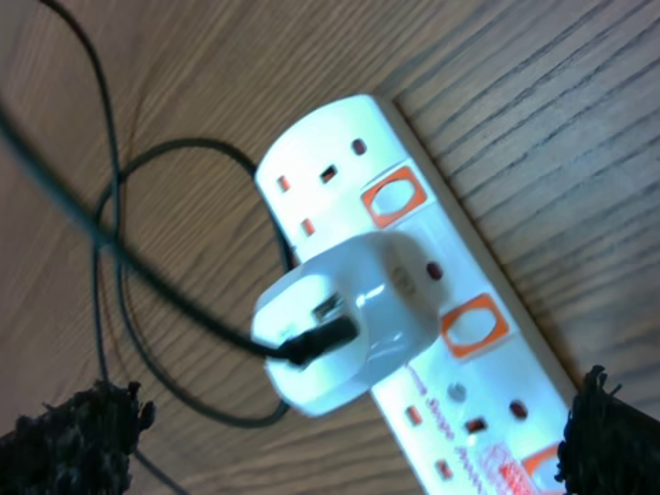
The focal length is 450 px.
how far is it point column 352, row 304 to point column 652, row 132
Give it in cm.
approx. 10.9 cm
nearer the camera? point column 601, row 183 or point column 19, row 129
point column 601, row 183
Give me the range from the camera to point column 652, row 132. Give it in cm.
approx. 13.3 cm
